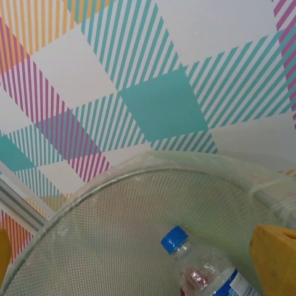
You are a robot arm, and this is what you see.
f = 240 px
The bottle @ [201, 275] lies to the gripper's right.
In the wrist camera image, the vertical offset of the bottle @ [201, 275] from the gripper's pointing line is 16.3 cm down.
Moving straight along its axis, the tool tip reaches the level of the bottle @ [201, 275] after 10.4 cm.
